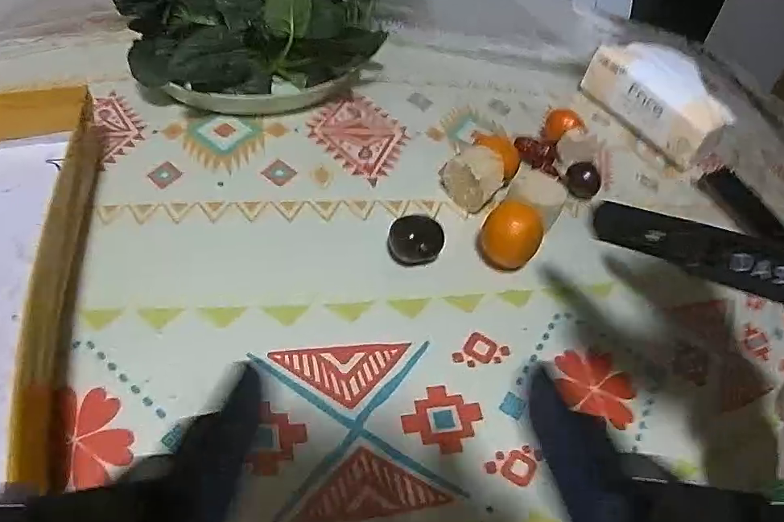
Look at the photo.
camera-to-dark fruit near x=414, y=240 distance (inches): 9.8
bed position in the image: Not in view.
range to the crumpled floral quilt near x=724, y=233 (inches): Not in view.
